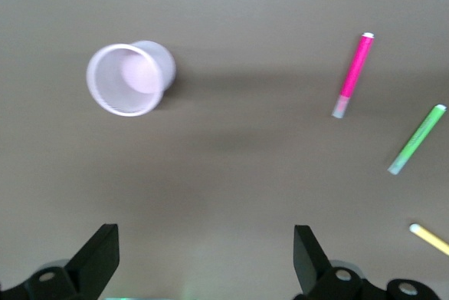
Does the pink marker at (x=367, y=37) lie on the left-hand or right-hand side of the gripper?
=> Right
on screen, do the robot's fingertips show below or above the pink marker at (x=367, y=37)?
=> Below
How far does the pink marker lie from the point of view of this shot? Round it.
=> 42 cm
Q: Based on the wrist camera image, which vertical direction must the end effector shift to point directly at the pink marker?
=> Up
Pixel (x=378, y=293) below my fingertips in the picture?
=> Yes
